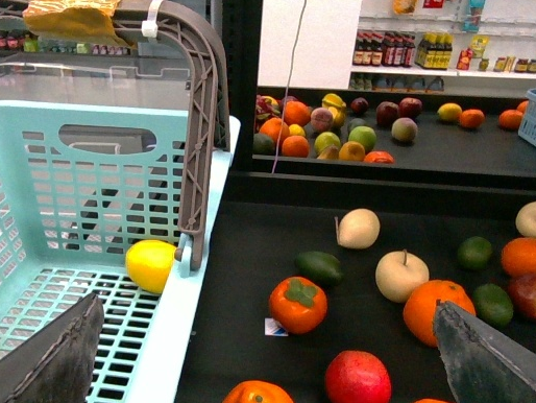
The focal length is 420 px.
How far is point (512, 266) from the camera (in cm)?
75.5
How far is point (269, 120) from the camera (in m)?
1.258
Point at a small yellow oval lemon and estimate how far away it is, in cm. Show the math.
Position in the image: (149, 258)
Edge pixels: (139, 286), (156, 240)
Size in pixels = sqrt((156 - 139)**2 + (286 - 240)**2) = 49 px
True size ~ 5.3 cm
Depth = focal length * true size / size in pixels = 420 * 5.3 / 49 = 45.4 cm
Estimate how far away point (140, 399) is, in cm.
15.2
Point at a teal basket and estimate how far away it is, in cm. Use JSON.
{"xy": [21, 219], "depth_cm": 47.6}
